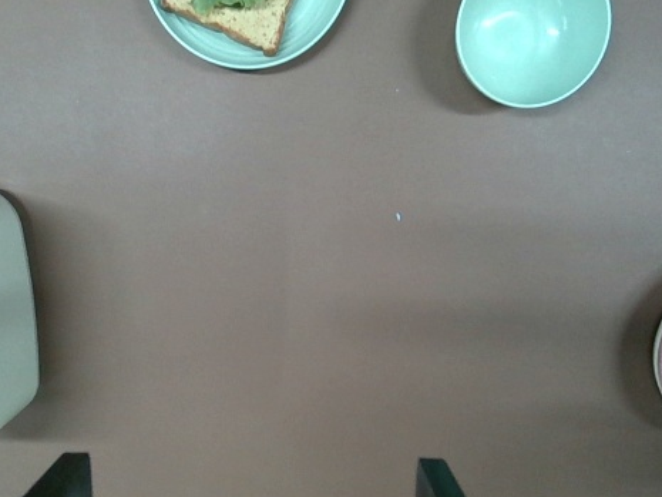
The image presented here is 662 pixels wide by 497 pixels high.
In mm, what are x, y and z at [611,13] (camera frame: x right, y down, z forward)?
(269, -225, 563)

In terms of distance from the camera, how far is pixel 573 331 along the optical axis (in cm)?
60.8

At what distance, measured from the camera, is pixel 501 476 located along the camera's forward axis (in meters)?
0.630

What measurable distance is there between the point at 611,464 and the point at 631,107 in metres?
0.390

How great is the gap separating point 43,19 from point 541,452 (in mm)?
700

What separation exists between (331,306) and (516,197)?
0.727ft

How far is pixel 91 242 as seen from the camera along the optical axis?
57.0 cm

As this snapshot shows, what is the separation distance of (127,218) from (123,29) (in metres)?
0.187

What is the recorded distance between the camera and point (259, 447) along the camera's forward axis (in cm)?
61.3

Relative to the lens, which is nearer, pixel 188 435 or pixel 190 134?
pixel 190 134

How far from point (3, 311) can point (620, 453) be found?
67.6 centimetres

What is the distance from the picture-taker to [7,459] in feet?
1.975

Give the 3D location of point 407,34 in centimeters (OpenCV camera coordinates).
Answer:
(7.4, -20.8, 55.6)

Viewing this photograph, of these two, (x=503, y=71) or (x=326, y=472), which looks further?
(x=326, y=472)

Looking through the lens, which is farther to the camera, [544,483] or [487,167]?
[544,483]

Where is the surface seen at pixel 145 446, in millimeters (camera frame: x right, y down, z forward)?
(-213, 227, 607)

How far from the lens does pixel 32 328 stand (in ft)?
1.827

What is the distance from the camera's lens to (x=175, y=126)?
1.829 ft

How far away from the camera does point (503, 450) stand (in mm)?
625

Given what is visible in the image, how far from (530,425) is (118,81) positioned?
57.3 cm

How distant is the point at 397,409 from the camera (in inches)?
24.12
